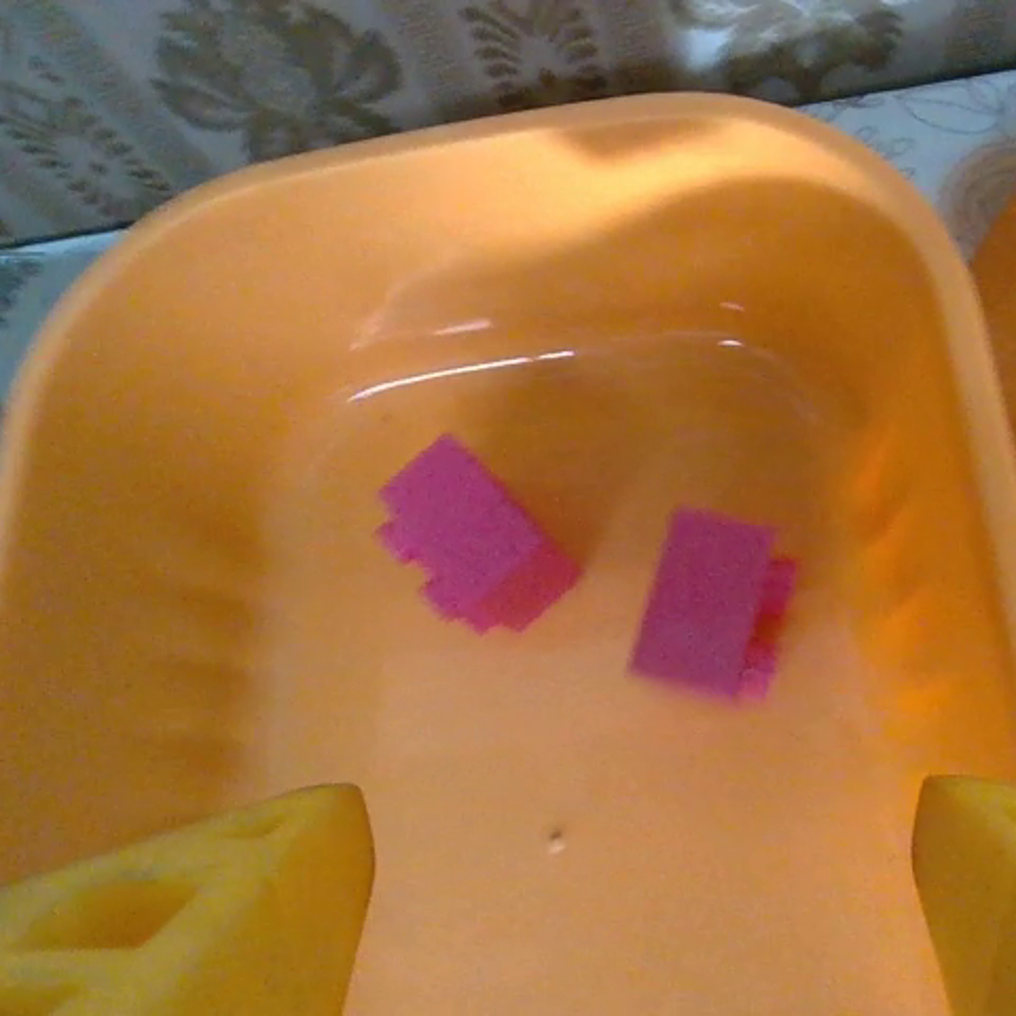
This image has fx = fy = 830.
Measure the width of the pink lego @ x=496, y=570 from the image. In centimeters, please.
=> 2 cm
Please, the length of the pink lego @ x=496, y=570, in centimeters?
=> 4 cm
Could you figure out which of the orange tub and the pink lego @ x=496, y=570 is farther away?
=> the orange tub
